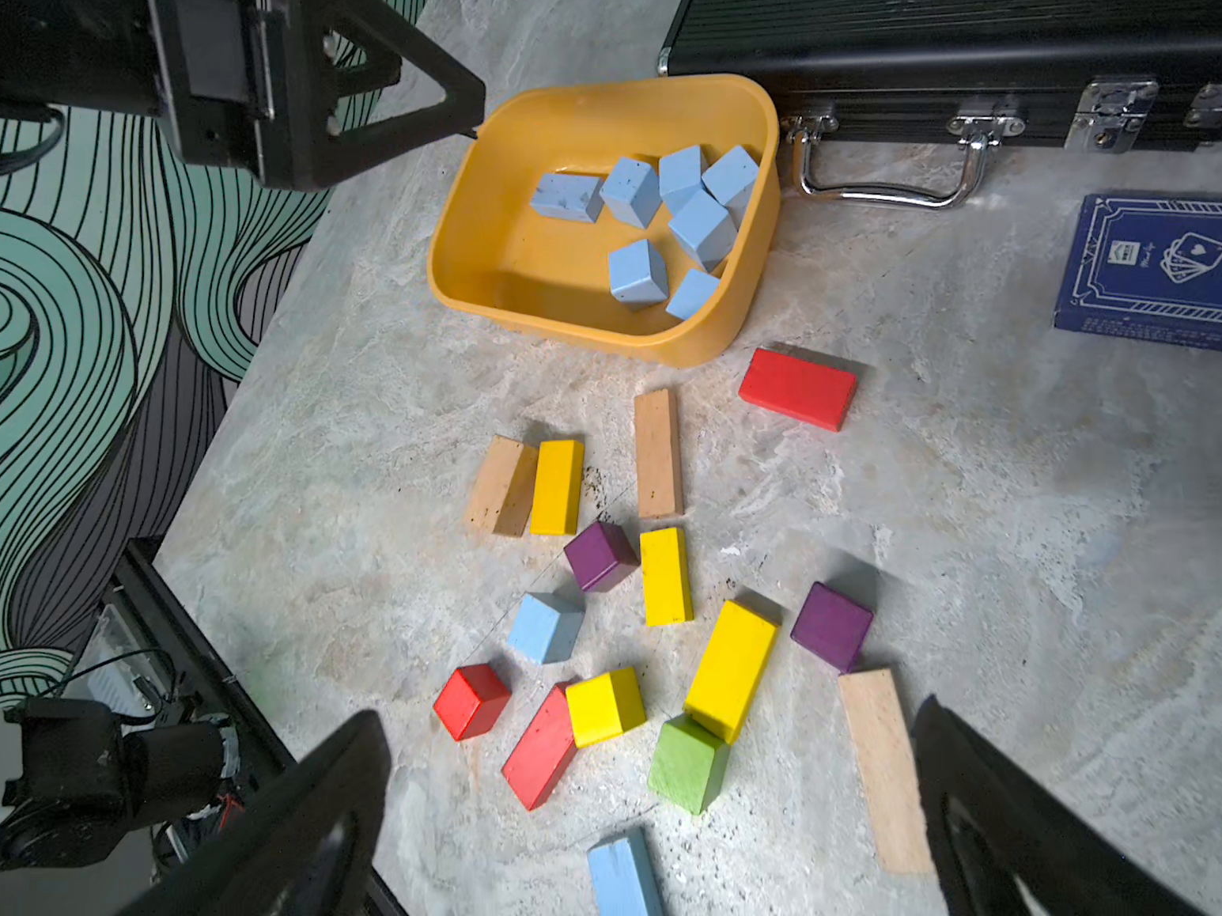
What gripper opening do I need for the blue block at (548, 621)? A rough figure will do. Looks like 39 millimetres.
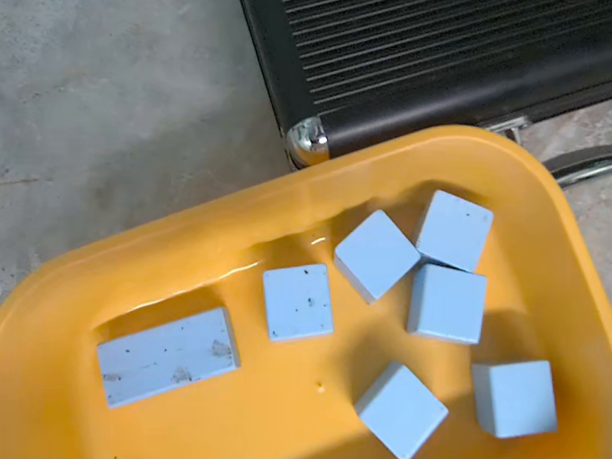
What gripper opening do I need for the blue cube at (378, 256)? A rough figure will do. Looks like 33 millimetres.
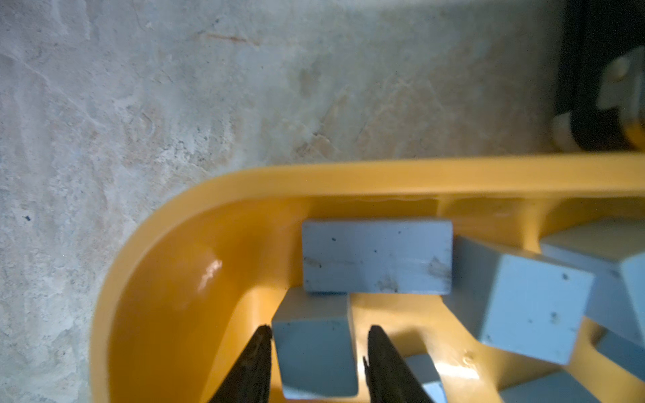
What gripper opening do I need for the blue building block at (390, 256)? A rough figure will do. Looks like 28 millimetres.
